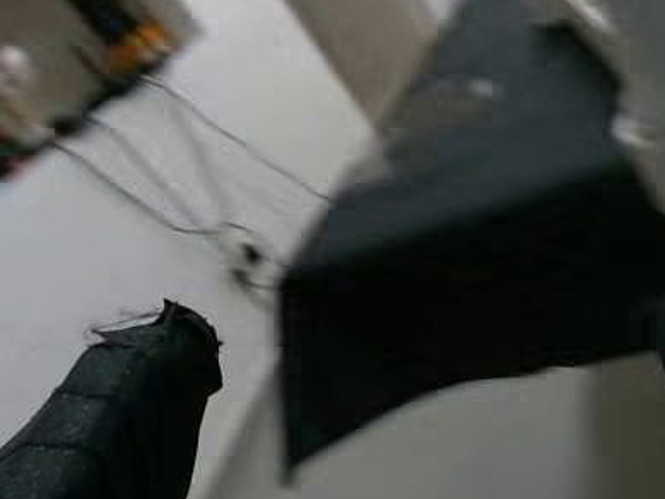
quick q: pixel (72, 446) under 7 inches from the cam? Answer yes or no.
Yes
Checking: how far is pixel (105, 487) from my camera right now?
2.9 inches
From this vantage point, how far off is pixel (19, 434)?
2.9 inches
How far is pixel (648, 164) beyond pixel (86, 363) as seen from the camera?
4.6 inches
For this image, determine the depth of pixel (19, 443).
2.8 inches
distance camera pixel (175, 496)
3.5 inches
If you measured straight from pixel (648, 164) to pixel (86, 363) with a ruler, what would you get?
6.9 inches
